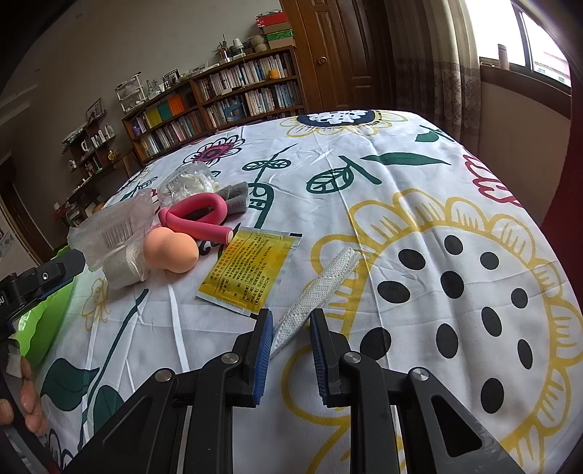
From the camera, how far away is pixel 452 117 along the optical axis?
909mm

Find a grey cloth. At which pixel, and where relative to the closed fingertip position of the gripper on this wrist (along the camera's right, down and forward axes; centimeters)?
(237, 195), offset (-5.6, -9.7, 8.2)

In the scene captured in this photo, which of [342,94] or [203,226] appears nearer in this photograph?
[203,226]

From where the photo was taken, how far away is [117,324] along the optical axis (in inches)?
6.13

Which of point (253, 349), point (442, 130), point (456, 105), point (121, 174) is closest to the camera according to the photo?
point (253, 349)

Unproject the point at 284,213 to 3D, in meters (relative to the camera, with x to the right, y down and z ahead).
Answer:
(-0.008, -0.040, 0.201)

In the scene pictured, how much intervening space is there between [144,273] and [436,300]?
236mm

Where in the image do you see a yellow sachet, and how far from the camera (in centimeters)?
[251, 270], 16.1 centimeters

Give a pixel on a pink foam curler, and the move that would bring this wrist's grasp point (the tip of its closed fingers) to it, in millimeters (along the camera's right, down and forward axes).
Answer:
(199, 215), offset (-91, -76, 70)

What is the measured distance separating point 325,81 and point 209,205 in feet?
6.170

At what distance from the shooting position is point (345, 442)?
79 millimetres

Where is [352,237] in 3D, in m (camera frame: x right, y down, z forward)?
(0.044, -0.015, 0.165)

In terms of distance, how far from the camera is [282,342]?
4.74 inches

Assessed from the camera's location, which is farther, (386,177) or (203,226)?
(386,177)

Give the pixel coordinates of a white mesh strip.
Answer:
[324,288]

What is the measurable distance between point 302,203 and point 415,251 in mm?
110

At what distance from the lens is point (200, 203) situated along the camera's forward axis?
7.64 inches

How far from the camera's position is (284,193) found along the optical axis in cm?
22.3

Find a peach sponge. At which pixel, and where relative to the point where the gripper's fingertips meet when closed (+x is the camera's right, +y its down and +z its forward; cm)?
(171, 252), offset (-9.8, -4.1, 3.2)

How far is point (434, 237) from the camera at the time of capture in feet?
0.477

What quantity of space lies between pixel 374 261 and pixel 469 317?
76 millimetres

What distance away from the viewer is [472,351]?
8.8 cm
